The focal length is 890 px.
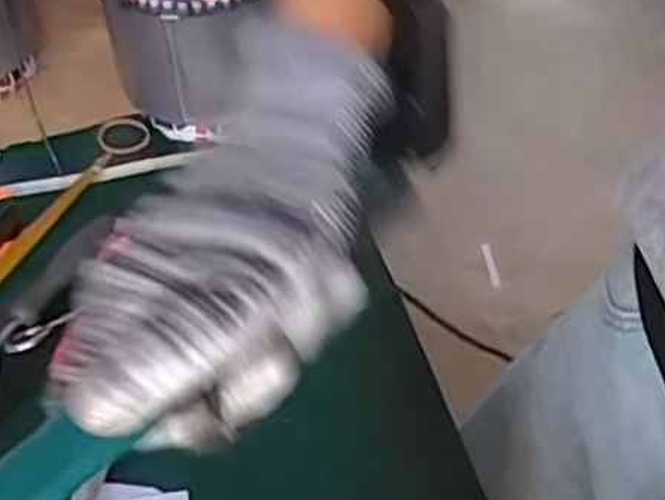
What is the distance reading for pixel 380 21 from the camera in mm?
301

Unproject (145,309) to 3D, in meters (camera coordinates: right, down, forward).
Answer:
(-0.052, 0.017, 0.248)

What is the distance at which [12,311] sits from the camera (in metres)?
0.630

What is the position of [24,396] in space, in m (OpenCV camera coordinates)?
(-0.205, 0.097, 0.586)

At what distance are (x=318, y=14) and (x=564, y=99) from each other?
1706mm

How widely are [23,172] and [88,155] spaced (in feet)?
0.180

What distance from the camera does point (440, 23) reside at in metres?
0.346

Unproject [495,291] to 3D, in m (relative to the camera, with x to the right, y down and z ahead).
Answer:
(0.295, 0.076, 1.602)

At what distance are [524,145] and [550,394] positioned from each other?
1.372 m

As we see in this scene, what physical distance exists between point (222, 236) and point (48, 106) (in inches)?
25.29

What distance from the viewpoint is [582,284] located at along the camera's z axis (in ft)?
5.429

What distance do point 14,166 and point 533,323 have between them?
41.60 inches

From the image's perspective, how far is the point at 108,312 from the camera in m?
0.252

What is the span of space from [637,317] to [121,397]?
0.285m

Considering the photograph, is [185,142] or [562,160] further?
[562,160]

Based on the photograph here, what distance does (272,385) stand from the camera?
0.273 metres

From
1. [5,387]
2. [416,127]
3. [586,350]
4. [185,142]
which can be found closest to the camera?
[416,127]

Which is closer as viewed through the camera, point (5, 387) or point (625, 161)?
point (5, 387)

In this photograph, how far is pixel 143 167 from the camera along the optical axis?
0.743 meters

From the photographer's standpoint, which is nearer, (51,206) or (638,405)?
(638,405)

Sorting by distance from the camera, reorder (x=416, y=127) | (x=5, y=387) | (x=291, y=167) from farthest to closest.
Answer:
1. (x=5, y=387)
2. (x=416, y=127)
3. (x=291, y=167)

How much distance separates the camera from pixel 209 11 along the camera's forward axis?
664 millimetres

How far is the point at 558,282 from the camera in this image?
1623 millimetres
